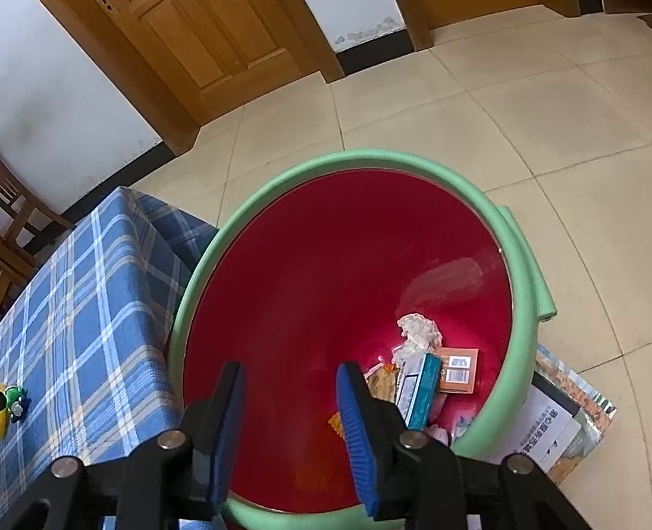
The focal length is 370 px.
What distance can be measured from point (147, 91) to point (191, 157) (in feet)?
1.420

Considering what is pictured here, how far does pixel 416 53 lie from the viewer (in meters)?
1.432

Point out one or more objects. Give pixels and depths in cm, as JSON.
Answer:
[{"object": "flat printed box", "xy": [555, 425], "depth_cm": 29.7}]

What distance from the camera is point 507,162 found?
2.927 feet

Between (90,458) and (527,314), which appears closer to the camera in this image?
(527,314)

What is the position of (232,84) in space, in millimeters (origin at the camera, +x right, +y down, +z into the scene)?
(-475, -964, 1727)

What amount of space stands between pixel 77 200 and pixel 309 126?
1.629m

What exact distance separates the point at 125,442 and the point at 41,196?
2498mm

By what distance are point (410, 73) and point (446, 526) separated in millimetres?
1581

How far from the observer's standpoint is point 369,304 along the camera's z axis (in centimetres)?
38.9

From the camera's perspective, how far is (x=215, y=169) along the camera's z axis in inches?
59.75

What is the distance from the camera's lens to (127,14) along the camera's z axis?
1308mm

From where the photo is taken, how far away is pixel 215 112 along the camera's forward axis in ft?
6.031

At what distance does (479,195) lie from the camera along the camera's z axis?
0.626ft

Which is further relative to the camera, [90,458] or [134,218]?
[134,218]

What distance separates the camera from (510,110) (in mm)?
997

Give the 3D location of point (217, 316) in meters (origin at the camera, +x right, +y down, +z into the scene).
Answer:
(-0.089, 0.042, 0.288)
